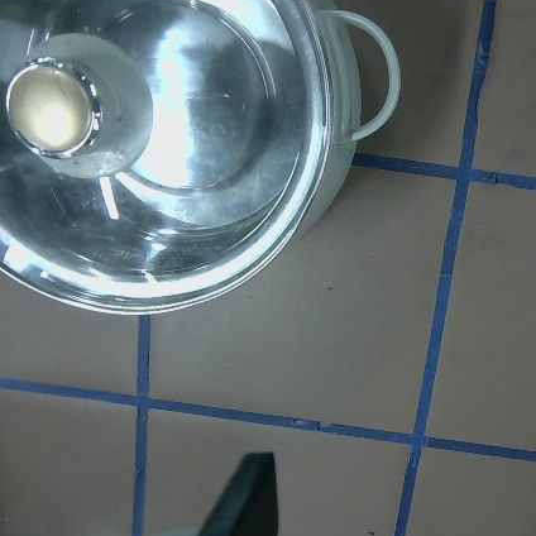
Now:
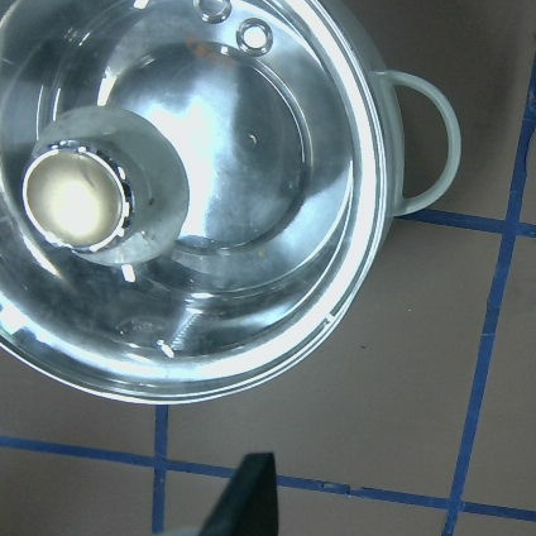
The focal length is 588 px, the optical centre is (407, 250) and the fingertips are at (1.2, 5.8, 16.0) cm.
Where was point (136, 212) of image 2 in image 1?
[104, 125]
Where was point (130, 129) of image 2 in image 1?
[102, 53]
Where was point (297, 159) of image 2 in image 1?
[261, 103]
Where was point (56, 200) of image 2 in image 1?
[34, 111]
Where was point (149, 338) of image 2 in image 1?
[124, 263]
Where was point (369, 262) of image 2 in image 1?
[321, 183]
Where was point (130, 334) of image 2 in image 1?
[107, 257]
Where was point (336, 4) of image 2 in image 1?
out of view
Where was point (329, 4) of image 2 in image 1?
out of view
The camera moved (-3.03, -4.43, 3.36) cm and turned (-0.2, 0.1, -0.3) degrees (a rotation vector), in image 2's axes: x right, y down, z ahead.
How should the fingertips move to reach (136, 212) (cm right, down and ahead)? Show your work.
Same point in image 1: (104, 125)
Lens distortion: small
Corrected for the turn = (104, 125) rotated by (0.2, -0.1, 0.3) degrees = (103, 121)
Shift in y = 121 - 212 = -91 px
Pixels from centre = 121 - 250 = -129 px
Depth = (focal length × move down - pixels from centre × move ahead) / shift = (588 × (-4.43) - (-129) × 3.36) / (-91) = (-2604.84 - (-433.44)) / (-91) = -2171.4 / (-91) = 23.9 cm
Right of the camera = (x - centre x) × depth / focal length = (136 - 407) × 23.9 / 588 = -11.0 cm
Down from the camera = (y - centre y) × depth / focal length = (212 - 250) × 23.9 / 588 = -1.5 cm
Offset = (right, down, depth) - fingertips = (-11.0, -1.5, 23.9) - (1.2, 5.8, 16.0) = (-12.2, -7.3, 7.9) cm
Between the fingers? no
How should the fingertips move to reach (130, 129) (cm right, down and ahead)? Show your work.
Same point in image 1: (102, 53)
Lens distortion: small
Corrected for the turn = (102, 53) rotated by (0.2, -0.1, 0.3) degrees = (101, 49)
Shift in y = 49 - 129 = -80 px
Pixels from centre = 49 - 250 = -201 px
Depth = (focal length × move down - pixels from centre × move ahead) / shift = (588 × (-4.43) - (-201) × 3.36) / (-80) = (-2604.84 - (-675.36)) / (-80) = -1929.48 / (-80) = 24.1 cm
Right of the camera = (x - centre x) × depth / focal length = (130 - 407) × 24.1 / 588 = -11.4 cm
Down from the camera = (y - centre y) × depth / focal length = (129 - 250) × 24.1 / 588 = -5.0 cm
Offset = (right, down, depth) - fingertips = (-11.4, -5.0, 24.1) - (1.2, 5.8, 16.0) = (-12.6, -10.8, 8.1) cm
Between the fingers? no
